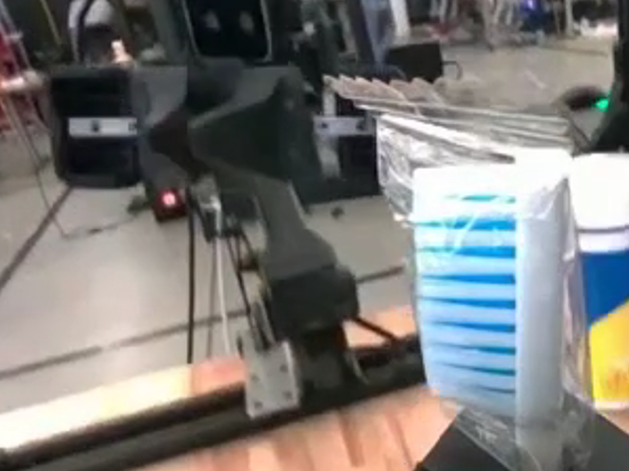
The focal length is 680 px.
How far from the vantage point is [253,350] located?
701 mm

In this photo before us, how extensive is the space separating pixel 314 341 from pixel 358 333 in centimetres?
10.7

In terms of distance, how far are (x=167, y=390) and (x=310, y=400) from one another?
173 millimetres

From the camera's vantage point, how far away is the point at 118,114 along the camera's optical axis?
408 millimetres

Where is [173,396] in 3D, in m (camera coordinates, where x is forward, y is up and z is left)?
(0.737, -0.168, 0.141)

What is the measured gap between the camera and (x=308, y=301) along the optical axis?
0.618m

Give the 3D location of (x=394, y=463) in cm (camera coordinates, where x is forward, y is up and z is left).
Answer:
(57.0, -19.5, -6.8)

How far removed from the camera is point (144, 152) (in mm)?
404

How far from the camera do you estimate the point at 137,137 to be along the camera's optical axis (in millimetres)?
403

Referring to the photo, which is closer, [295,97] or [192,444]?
[295,97]

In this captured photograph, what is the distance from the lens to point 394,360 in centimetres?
70.0

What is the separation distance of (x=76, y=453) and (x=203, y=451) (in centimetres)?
12.6

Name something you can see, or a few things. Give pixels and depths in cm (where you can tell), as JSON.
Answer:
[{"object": "white bottle", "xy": [621, 278], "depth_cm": 51.0}, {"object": "clear plastic packet", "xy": [489, 268]}]

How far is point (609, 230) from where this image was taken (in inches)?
19.71

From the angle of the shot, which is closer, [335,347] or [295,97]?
[295,97]

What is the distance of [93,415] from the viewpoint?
741 mm

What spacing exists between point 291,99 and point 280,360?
34.0cm
